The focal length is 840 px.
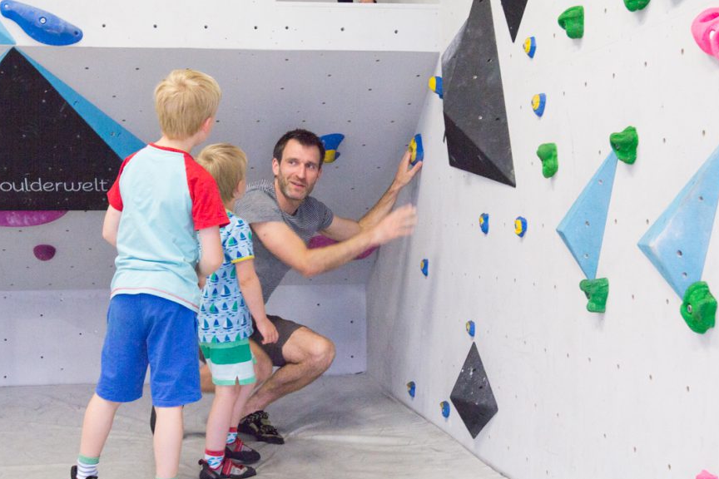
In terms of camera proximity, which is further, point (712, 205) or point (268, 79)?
point (268, 79)

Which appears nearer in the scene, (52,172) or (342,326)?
(52,172)

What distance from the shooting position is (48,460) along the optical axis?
232cm

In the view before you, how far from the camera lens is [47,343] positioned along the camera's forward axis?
135 inches

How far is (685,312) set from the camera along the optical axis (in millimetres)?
1313

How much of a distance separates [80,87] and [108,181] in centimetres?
40

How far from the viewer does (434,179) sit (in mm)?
2591

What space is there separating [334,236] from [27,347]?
1462 millimetres

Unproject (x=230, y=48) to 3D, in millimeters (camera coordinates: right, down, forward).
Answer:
(-375, -554, 2433)

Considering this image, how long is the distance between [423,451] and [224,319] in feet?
2.23

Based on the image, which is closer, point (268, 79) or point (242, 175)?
point (242, 175)

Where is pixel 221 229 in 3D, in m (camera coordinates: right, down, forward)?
(-0.36, -0.02, 2.19)

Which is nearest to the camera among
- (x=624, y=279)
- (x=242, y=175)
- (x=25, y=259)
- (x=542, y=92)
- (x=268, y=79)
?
(x=624, y=279)

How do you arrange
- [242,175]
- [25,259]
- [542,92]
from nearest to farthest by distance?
[542,92], [242,175], [25,259]

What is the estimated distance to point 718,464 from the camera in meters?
1.27

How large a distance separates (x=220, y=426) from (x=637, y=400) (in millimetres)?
1080

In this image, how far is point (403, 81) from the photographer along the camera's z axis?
265cm

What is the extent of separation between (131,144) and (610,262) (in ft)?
5.75

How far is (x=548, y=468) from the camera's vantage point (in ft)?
6.05

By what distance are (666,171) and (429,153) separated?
131cm

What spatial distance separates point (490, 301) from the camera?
217 centimetres

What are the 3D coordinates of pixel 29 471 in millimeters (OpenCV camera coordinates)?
(-863, 608, 2191)

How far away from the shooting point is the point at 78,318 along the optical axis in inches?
136
